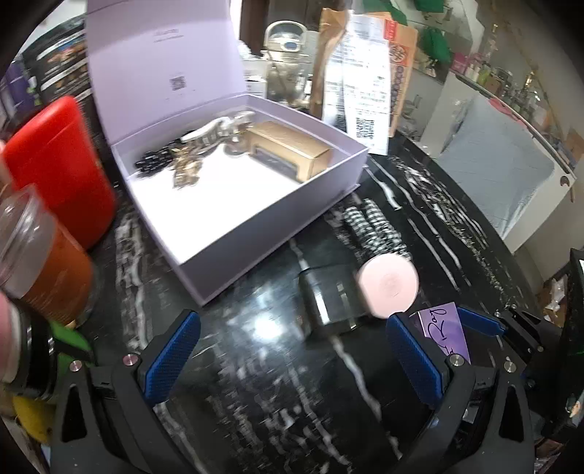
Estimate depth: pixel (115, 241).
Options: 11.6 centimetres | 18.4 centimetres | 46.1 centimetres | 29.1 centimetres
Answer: 18.4 centimetres
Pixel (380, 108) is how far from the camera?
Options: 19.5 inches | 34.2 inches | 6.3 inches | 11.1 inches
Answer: 11.1 inches
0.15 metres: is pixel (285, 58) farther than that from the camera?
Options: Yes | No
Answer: Yes
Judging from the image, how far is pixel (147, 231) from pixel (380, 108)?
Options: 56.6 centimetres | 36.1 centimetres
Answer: 36.1 centimetres
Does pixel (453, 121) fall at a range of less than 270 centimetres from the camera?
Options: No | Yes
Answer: Yes
